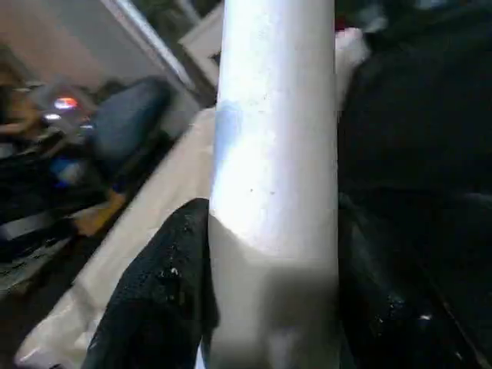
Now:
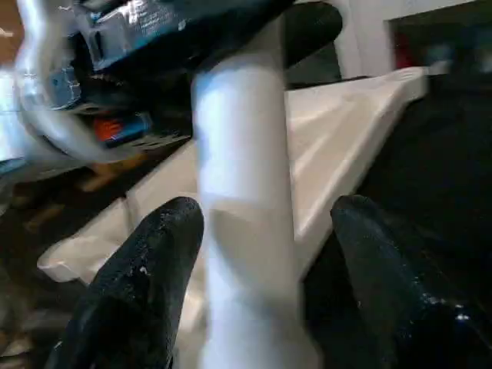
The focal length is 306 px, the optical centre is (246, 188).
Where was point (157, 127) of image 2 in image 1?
out of view
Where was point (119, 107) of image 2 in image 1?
out of view
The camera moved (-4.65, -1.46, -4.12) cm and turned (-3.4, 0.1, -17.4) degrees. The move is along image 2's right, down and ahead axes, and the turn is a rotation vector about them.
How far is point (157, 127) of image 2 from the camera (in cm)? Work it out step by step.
Match in image 1: out of view, so can't triangulate
Depth by eye ≈ 13.4 cm
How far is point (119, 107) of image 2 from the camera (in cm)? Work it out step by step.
Match in image 1: out of view, so can't triangulate
Depth by eye ≈ 12.7 cm
